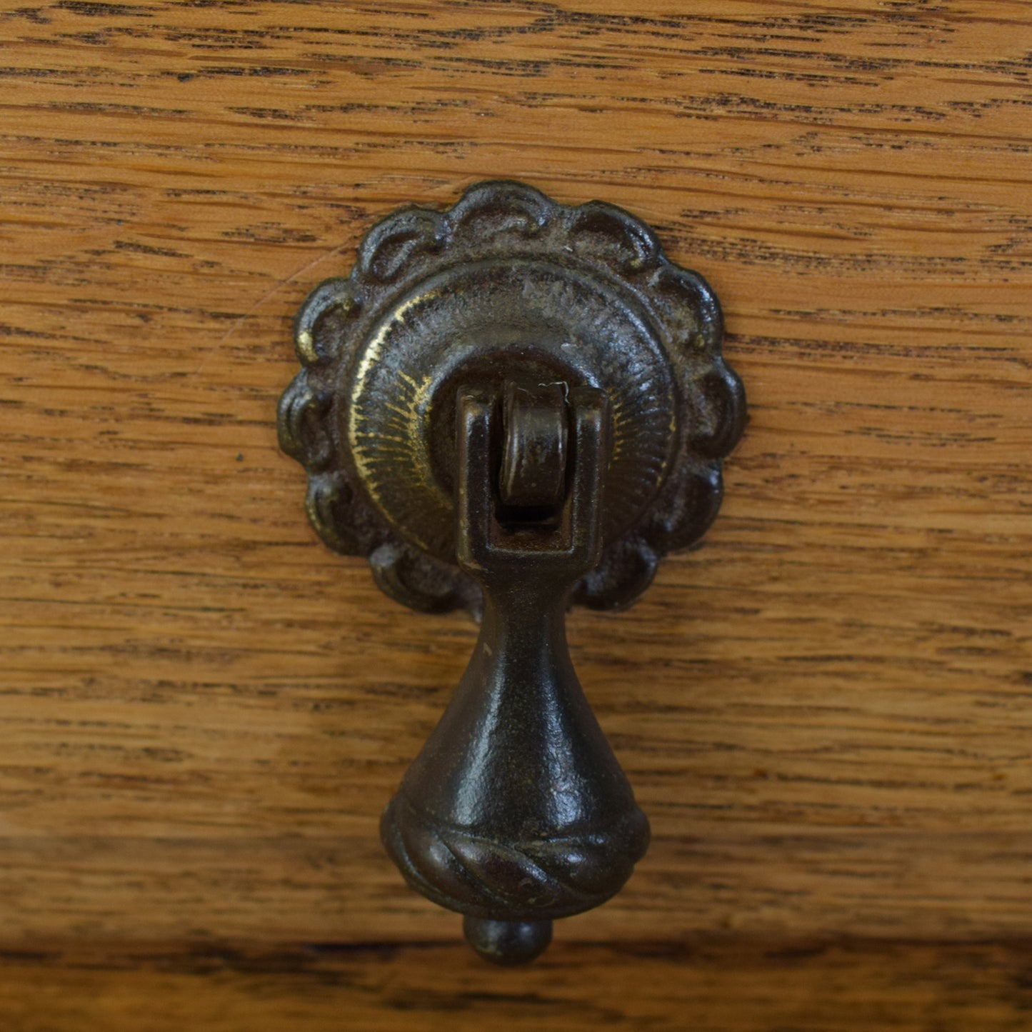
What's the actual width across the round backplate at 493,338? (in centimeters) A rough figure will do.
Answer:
4 cm.
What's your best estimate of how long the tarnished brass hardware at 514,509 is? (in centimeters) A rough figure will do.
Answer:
6 cm.
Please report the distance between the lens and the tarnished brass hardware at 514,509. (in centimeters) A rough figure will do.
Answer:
14 cm.
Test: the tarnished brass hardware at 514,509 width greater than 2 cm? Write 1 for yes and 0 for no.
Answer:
1
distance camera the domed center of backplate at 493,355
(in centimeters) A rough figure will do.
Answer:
14 cm.
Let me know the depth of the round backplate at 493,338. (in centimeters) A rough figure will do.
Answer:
14 cm.
